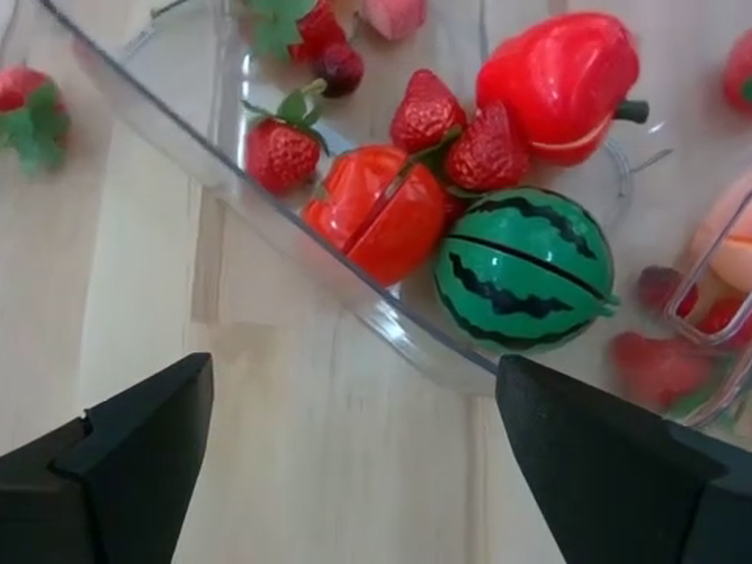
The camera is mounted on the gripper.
Input: Moving the small strawberry near 22,115 horizontally to reach the tupperware: right or left?
Output: right
Input: Please state how far the red strawberry near 430,115 has to travel left/right, up/down and forward/back, in directions relative to the camera, to get to the tupperware near 691,182. Report lengths in centimeters.
Output: 13.4 to the right, 2.0 down, 3.5 forward
Input: Is the red strawberry near 430,115 too wide for the fingers, given they open to 1 cm?
Output: Yes.
